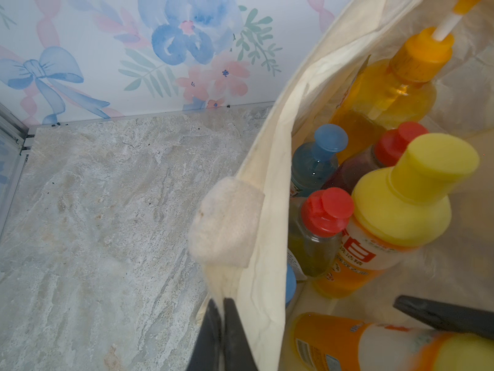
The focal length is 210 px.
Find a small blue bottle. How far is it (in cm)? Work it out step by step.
Location: (313, 159)
Endpoints: (299, 147), (330, 175)
Size in the image = √((330 − 299)² + (175 − 147)²) = 42 px
Physical size ≈ 4.4 cm
Distance = focal length × physical size / size in the image = 210 × 4.4 / 42 = 22.0 cm
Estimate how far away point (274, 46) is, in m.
0.373
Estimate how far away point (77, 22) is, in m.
0.308
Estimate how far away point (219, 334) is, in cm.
7.2
